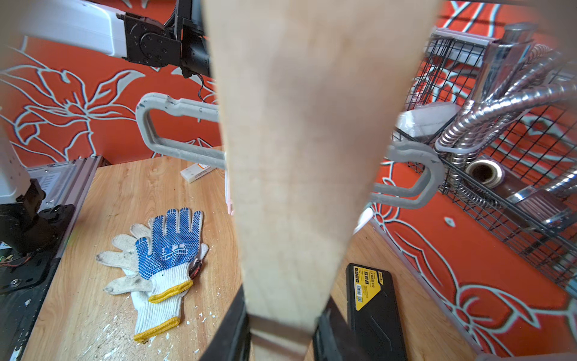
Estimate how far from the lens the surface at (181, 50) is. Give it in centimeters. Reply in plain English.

The z-distance from the camera to the surface at (181, 50) is 35.0 centimeters.

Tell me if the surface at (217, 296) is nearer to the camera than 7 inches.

Nope.

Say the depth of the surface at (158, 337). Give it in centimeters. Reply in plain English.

The surface at (158, 337) has a depth from the camera of 34.7 centimeters.

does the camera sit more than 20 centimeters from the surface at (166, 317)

Yep.

